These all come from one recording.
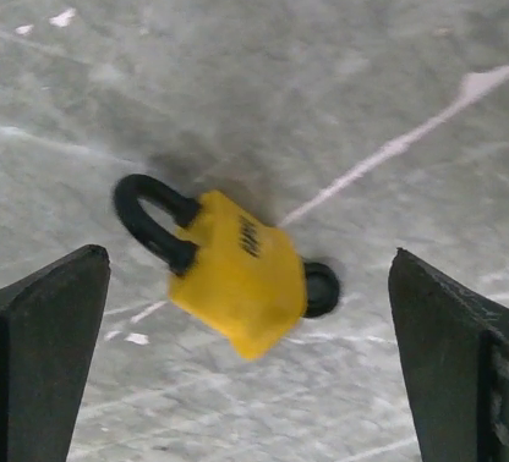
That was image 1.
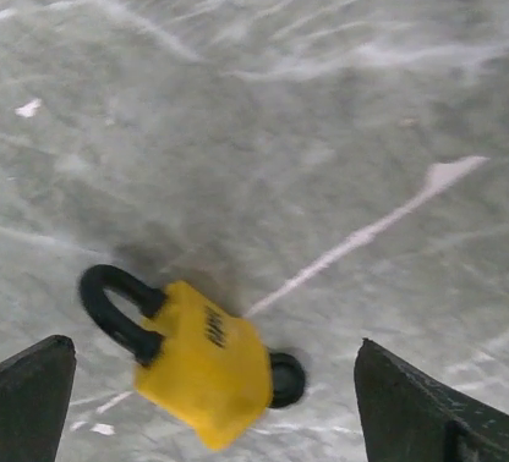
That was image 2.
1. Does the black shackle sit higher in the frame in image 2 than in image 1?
No.
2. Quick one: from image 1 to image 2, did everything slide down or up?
Down.
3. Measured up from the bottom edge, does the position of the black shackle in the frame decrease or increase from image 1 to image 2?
Decrease.
